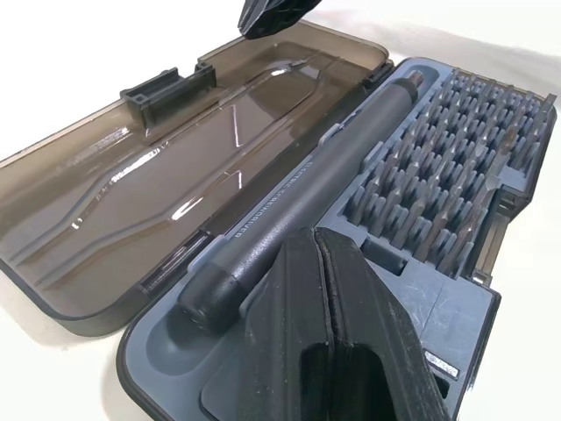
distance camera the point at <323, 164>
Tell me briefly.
The depth is 0.124 metres.
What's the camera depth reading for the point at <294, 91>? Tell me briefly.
Looks like 0.191 metres.
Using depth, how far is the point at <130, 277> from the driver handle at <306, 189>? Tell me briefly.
Around 0.067 metres, point to point.
